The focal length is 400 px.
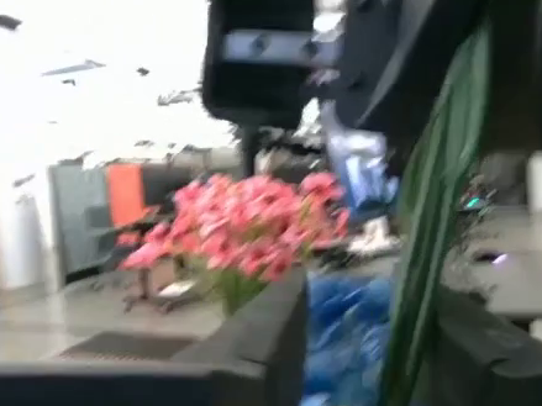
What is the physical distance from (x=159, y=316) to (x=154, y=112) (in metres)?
2.695

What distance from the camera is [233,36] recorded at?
0.503 feet

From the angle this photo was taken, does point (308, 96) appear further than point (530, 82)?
Yes

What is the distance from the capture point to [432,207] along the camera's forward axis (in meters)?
0.079

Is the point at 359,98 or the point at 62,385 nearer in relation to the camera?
the point at 62,385

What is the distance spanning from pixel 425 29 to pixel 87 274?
600.5 cm

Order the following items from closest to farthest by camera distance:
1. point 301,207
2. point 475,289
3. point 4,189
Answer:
point 301,207
point 475,289
point 4,189

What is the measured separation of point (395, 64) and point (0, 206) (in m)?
5.907

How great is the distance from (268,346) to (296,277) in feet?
0.109

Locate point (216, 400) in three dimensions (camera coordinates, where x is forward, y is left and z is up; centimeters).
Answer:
(3.6, 0.5, -1.7)

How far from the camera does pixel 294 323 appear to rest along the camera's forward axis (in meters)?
0.073

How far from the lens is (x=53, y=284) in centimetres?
527.2

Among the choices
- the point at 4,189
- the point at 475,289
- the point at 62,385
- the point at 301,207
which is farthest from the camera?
the point at 4,189

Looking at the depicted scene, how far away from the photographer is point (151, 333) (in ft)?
11.571

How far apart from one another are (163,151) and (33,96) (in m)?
1.540

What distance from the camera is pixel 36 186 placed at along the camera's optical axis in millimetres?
5177

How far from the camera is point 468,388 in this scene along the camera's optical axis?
2.31 inches

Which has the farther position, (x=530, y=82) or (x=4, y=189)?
(x=4, y=189)

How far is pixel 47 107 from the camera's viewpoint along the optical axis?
16.671 feet

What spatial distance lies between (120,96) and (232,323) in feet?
19.067

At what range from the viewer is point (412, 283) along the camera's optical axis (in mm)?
80

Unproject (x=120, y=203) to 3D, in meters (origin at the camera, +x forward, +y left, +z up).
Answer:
(5.334, 1.901, -0.003)

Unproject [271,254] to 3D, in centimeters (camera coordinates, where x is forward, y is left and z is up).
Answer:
(35.6, -0.1, -4.6)
